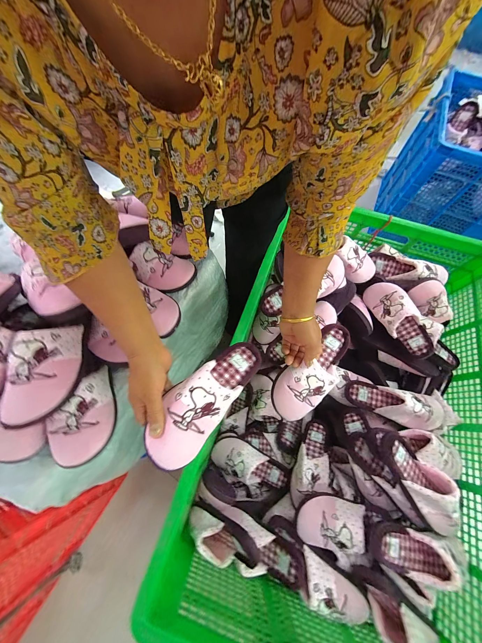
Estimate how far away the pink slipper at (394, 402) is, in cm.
61.7
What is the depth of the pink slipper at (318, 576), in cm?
50.6
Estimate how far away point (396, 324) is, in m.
0.603
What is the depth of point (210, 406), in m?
0.329
